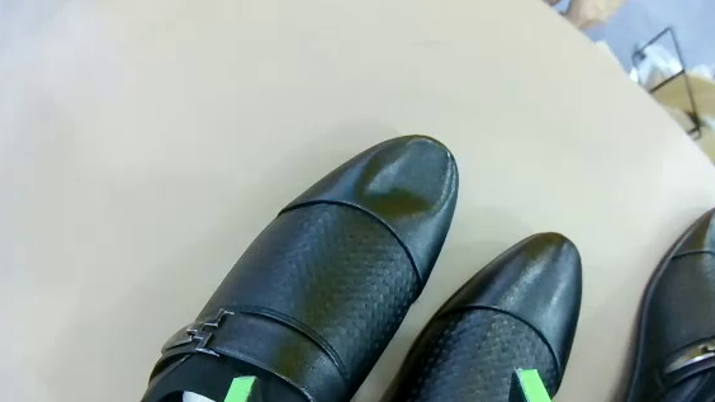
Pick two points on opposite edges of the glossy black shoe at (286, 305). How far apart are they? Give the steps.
True span ≈ 8.1 cm
Edges: (231, 271), (375, 360)
Span in pixels = √((375 − 231)² + (360 − 271)²) = 169 px
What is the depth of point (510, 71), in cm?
30.2
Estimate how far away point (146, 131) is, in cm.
25.7
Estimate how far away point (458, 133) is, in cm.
28.8
